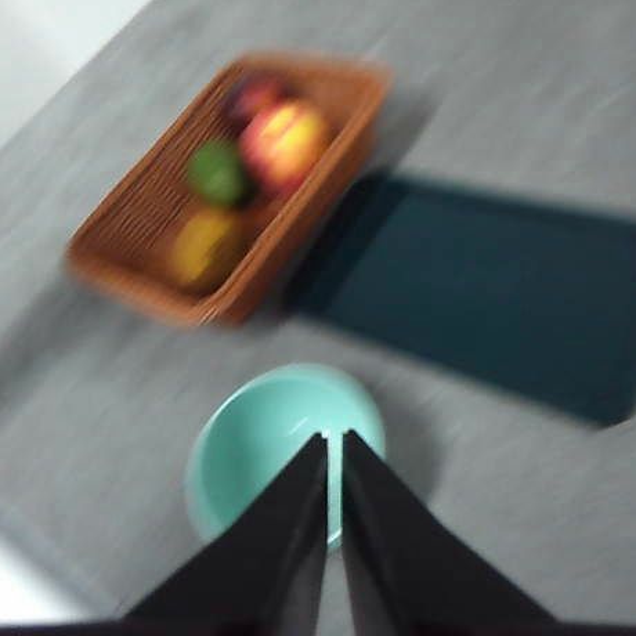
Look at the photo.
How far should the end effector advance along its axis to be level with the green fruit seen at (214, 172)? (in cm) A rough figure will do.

roughly 44 centimeters

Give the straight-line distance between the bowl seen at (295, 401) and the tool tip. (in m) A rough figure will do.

roughly 0.30 meters

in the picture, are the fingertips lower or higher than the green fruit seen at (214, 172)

lower

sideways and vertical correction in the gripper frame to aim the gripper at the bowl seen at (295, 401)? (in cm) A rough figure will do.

left: 3 centimeters; down: 14 centimeters

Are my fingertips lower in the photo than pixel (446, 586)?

no

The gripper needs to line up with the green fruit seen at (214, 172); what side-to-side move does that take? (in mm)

left: 100 millimeters

